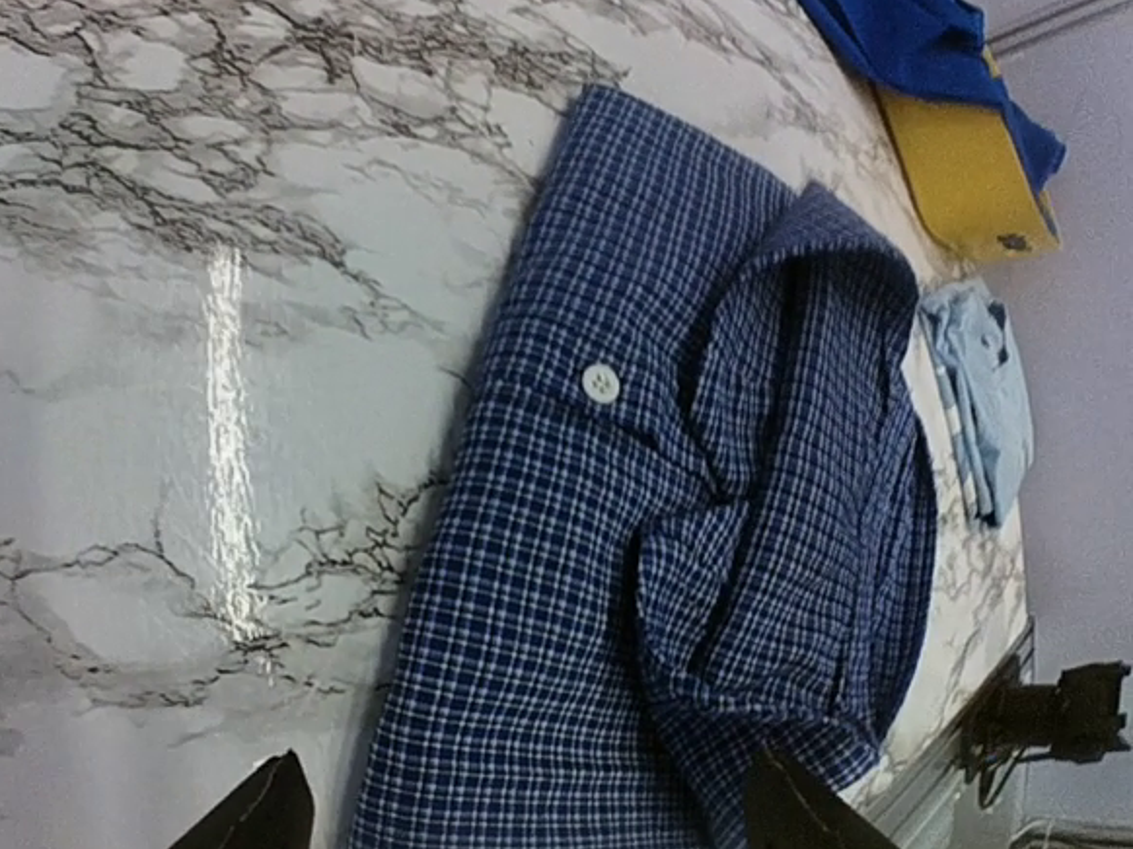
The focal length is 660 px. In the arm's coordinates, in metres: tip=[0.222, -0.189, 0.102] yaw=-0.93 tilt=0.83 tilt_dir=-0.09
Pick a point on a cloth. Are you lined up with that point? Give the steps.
Cloth: pixel (672, 581)
Where the gripper would land if lowered straight down: (327, 691)
Offset right in the picture ≈ 0.103 m
Offset up in the picture ≈ 0.028 m
Picture right, in the arm's axes = (cos(yaw), sin(yaw)) = (cos(-0.93), sin(-0.93)) = (0.598, -0.802)
Picture up, in the arm's axes = (-sin(yaw), cos(yaw)) = (0.802, 0.598)
Move = offset right × picture right + offset up × picture up = 0.103 × (0.598, -0.802) + 0.028 × (0.802, 0.598) = (0.084, -0.066) m
Goal = tip + move = (0.222, -0.189) + (0.084, -0.066) = (0.306, -0.255) m
Distance to move = √(0.084² + (-0.066)²) = 0.107 m
Lined up (within 0.02 m)? 0.107 ≥ 0.02, so no
